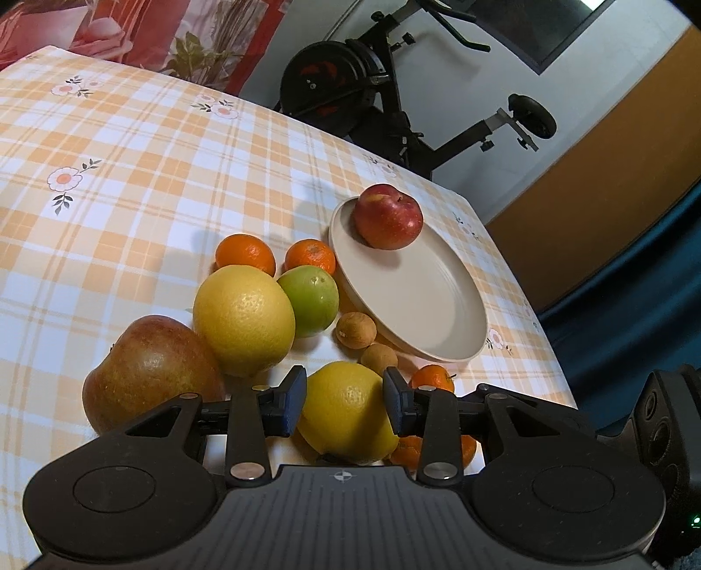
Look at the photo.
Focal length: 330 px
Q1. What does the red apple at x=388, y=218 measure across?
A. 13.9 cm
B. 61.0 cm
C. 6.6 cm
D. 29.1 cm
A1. C

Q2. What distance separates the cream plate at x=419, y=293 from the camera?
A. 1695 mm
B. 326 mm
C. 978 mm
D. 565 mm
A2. B

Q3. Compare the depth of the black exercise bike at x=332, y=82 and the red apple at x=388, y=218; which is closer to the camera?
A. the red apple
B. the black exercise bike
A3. A

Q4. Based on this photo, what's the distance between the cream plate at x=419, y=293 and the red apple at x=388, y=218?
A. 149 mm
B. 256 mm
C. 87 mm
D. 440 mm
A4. C

